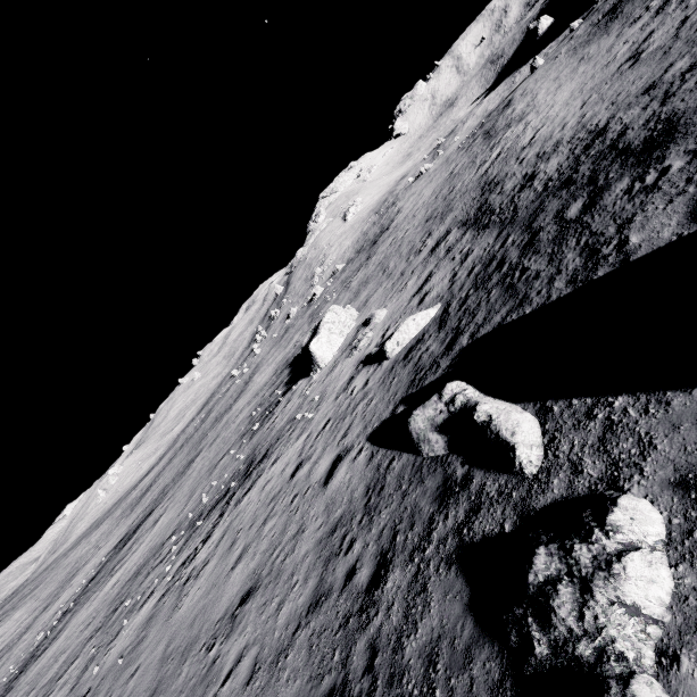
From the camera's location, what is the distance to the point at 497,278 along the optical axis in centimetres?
1310

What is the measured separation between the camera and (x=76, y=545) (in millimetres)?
62700

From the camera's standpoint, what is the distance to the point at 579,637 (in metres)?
3.99

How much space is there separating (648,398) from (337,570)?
728 centimetres

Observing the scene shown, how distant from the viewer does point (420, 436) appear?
30.7 ft

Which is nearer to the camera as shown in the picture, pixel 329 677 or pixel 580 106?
pixel 329 677

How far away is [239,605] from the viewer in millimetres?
11048

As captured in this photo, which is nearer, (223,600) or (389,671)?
(389,671)

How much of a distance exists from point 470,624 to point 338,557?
444 cm

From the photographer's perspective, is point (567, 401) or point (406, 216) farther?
point (406, 216)

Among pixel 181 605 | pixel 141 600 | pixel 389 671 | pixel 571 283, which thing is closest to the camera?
pixel 389 671

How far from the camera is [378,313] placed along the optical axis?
22512 mm

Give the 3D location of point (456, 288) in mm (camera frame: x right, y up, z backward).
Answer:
(4663, 2609, -15775)

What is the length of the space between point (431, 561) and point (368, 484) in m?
3.81

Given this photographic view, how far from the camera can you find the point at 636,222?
28.5 ft

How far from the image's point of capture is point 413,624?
598cm

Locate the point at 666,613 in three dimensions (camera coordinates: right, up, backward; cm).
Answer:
(317, -263, -369)

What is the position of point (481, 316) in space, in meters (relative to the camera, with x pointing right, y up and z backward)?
(4.34, 1.04, -11.94)

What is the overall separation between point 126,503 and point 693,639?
69.5 meters

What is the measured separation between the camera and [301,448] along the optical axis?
1656 cm

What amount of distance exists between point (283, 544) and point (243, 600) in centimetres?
188

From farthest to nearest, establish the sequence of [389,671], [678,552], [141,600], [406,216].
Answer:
[406,216] > [141,600] > [389,671] > [678,552]

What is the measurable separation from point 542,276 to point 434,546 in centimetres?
790
